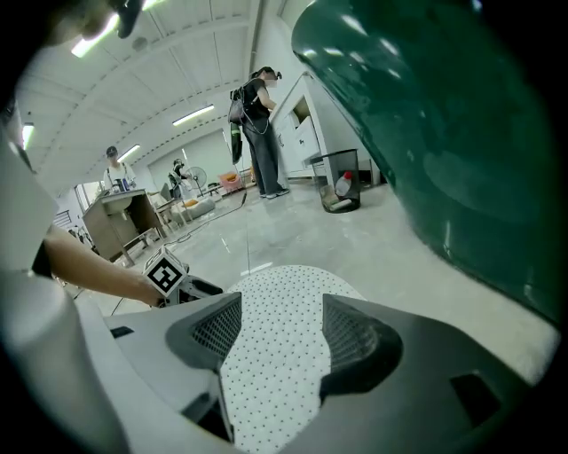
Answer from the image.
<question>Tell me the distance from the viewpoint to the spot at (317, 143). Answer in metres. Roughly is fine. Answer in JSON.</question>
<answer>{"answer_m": 0.68}</answer>
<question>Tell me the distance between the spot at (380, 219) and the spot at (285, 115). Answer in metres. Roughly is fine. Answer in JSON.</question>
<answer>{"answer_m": 1.00}</answer>
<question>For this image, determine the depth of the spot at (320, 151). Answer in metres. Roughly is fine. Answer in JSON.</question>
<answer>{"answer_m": 0.68}</answer>
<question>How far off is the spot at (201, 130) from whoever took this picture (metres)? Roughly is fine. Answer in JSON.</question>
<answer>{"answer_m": 3.83}</answer>
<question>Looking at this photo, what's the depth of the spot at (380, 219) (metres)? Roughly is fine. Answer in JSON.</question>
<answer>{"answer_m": 0.44}</answer>
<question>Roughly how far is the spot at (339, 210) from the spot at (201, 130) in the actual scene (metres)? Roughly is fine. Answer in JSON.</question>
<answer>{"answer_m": 5.75}</answer>
